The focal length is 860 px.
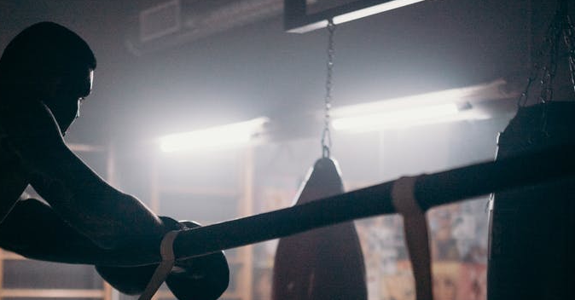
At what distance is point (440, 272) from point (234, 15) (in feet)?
13.9

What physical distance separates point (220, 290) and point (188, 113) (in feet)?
16.9

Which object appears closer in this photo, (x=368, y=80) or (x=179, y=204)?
(x=368, y=80)

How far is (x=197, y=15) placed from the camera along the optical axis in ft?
19.1

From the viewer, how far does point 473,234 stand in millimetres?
8604

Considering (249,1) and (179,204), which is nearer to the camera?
(249,1)

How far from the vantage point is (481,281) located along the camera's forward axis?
8553mm

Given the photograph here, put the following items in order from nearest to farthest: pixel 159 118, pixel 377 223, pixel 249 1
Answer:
pixel 249 1
pixel 159 118
pixel 377 223

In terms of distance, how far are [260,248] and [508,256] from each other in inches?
259

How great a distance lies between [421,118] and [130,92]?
3.37 meters

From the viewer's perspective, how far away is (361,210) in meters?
0.79

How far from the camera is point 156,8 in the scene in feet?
21.1

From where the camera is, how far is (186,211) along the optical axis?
7.37 meters

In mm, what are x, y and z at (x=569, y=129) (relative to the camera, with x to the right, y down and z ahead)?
(643, -47, 2014)

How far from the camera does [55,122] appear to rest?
1575mm

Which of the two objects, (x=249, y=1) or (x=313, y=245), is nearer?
(x=313, y=245)

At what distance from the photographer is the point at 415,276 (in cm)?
73

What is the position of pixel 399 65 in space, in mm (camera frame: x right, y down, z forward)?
(569, -431, 4454)

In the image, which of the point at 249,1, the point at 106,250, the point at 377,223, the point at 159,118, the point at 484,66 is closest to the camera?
the point at 106,250

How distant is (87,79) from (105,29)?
5.45m

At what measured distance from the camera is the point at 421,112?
441cm

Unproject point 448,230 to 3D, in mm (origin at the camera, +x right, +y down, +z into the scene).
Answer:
(1594, 803, 8655)

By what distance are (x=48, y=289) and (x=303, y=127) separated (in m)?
2.97
